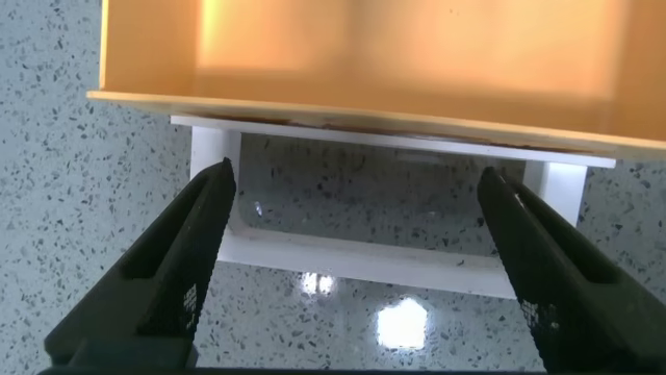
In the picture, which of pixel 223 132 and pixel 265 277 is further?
pixel 265 277

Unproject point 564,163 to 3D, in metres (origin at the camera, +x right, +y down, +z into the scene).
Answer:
(0.080, -0.010, 0.114)

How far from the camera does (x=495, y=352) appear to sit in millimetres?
160

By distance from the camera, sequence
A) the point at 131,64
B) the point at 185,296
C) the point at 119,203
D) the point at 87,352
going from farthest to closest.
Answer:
the point at 119,203 > the point at 131,64 > the point at 185,296 > the point at 87,352

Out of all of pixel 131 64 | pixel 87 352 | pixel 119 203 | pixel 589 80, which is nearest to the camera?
pixel 87 352

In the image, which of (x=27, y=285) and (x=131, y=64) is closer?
(x=131, y=64)

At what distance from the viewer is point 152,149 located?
16.9 cm

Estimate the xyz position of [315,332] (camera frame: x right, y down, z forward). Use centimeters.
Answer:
(-0.7, 7.0, 16.7)

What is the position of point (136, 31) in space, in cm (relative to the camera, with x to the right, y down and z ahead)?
(-6.8, -5.6, 11.7)

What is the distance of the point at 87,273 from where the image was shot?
17.6 centimetres

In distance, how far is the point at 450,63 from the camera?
0.149 m

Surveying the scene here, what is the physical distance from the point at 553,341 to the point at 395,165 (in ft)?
0.309

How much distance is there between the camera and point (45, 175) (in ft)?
0.572

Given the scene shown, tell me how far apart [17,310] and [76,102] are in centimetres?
11.7

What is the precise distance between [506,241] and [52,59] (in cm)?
22.2

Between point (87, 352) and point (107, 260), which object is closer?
point (87, 352)

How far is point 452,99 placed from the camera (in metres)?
0.149

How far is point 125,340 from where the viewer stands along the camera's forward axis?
0.210 feet

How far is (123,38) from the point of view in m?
0.111

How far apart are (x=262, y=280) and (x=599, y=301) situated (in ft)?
0.441

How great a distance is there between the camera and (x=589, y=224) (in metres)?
0.153

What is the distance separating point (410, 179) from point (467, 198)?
0.091ft

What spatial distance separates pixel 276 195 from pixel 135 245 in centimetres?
8.3
